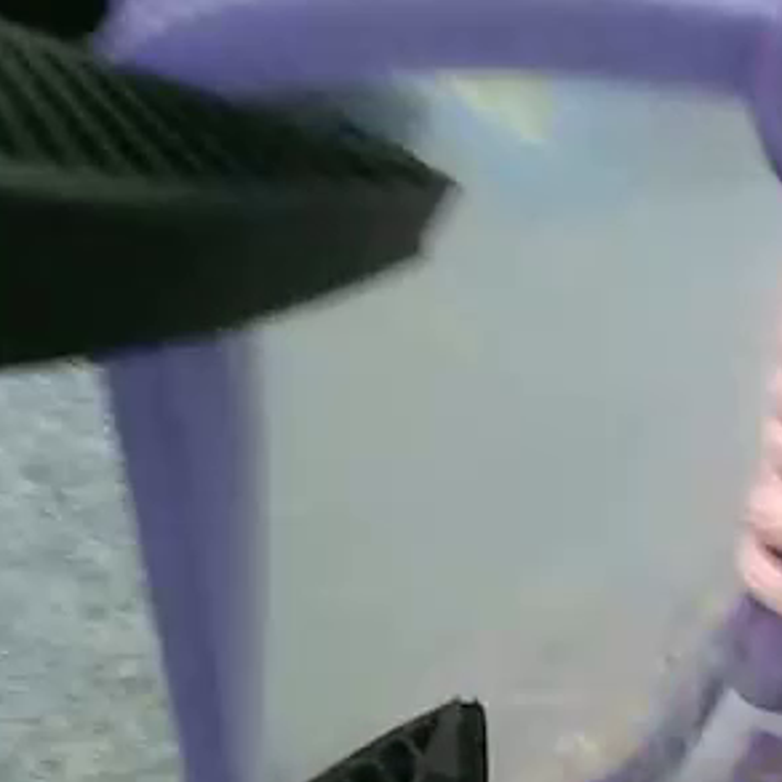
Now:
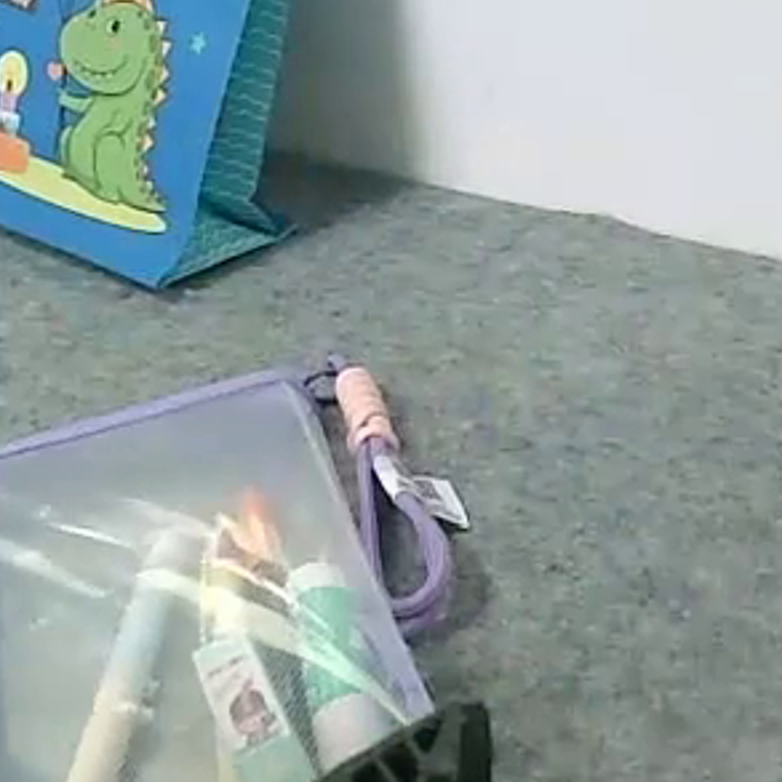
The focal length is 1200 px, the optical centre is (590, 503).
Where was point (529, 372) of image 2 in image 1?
out of view
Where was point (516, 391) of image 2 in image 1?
out of view
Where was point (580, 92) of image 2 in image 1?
out of view
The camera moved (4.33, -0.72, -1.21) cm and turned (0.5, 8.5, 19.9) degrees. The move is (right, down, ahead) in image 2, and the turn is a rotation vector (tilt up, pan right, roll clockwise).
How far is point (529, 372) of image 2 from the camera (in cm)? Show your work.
Same point in image 1: out of view, so can't triangulate
Depth by eye ≈ 47.2 cm
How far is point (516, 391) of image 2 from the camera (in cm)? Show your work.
Same point in image 1: out of view, so can't triangulate
Depth by eye ≈ 46.2 cm
